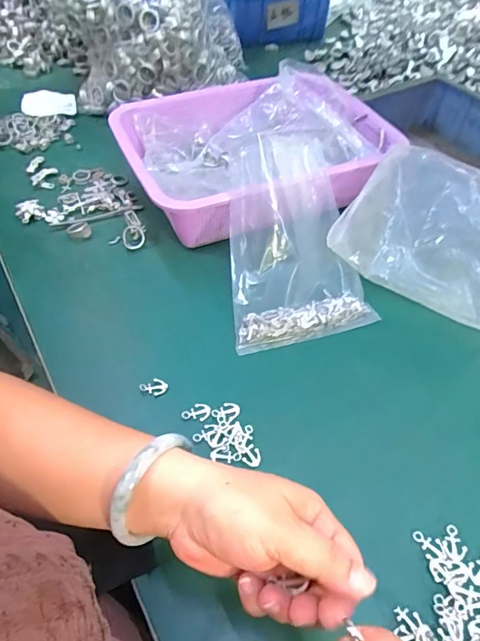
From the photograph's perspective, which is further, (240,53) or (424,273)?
(240,53)

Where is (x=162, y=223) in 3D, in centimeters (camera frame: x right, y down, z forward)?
(-9.2, -11.4, 54.3)

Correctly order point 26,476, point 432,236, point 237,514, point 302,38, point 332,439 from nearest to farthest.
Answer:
1. point 237,514
2. point 26,476
3. point 332,439
4. point 432,236
5. point 302,38

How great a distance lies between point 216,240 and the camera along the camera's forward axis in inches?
20.36

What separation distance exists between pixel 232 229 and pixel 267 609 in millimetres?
330

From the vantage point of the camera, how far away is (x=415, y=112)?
2.287ft

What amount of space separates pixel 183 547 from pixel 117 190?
0.462m

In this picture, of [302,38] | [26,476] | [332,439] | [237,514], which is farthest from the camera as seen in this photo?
[302,38]

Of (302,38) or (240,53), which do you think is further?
(302,38)

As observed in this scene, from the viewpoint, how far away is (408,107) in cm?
69.4

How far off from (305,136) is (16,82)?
20.84 inches

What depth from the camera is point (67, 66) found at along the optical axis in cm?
80.3

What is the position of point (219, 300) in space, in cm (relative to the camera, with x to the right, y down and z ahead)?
(-2.1, -1.9, 45.7)

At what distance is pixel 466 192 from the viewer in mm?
448

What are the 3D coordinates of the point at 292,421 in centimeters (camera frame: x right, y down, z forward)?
(4.4, 8.7, 38.4)

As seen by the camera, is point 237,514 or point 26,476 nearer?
point 237,514

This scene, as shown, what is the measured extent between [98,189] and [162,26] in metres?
0.235

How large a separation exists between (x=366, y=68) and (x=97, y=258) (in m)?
0.595

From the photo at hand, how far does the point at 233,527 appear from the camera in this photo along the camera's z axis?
0.218 metres

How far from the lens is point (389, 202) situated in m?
0.473

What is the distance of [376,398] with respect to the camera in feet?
1.307

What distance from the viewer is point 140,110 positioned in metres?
0.567

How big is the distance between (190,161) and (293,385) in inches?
13.04
